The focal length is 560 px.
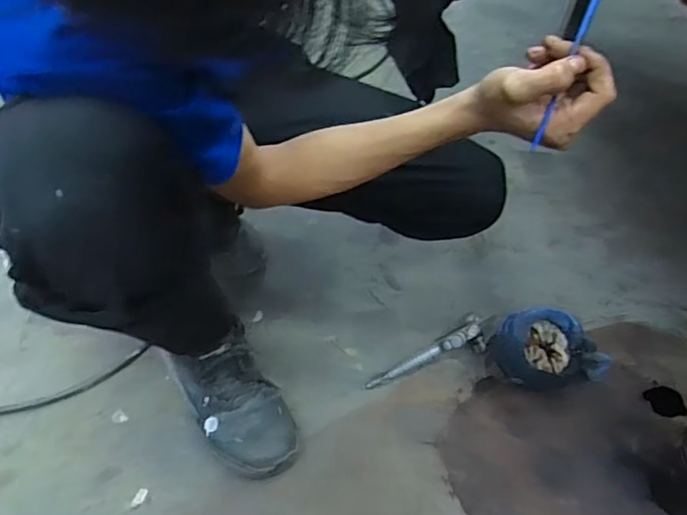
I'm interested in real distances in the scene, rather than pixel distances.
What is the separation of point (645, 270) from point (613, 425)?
0.997 feet

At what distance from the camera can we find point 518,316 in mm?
723

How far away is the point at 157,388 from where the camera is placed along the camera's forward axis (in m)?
0.79

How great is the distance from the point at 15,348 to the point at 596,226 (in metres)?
0.97

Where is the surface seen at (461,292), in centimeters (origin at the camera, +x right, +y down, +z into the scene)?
(19.3, 5.7, 91.1)

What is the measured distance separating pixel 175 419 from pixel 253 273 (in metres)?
0.25

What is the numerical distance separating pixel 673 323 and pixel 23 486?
0.96m

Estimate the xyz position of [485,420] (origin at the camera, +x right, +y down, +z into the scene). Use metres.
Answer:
(0.200, 0.230, 0.786)

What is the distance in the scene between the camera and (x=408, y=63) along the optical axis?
803mm

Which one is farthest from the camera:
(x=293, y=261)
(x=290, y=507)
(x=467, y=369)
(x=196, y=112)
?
(x=293, y=261)

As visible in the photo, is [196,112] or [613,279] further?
[613,279]

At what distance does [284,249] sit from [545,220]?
48.9cm

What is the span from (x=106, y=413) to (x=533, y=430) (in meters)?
0.58

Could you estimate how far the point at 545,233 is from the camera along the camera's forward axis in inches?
39.99

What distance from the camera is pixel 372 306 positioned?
891 millimetres

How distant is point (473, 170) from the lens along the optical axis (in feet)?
2.25

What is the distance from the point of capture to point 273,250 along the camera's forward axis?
0.93m

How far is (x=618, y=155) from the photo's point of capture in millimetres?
1196

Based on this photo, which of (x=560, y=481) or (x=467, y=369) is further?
(x=467, y=369)

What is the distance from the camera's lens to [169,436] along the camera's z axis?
743 millimetres

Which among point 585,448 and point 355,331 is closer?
point 585,448

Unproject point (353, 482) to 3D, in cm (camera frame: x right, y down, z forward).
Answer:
(1.3, 28.5, 71.1)

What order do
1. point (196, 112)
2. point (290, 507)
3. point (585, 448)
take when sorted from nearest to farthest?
point (196, 112)
point (290, 507)
point (585, 448)
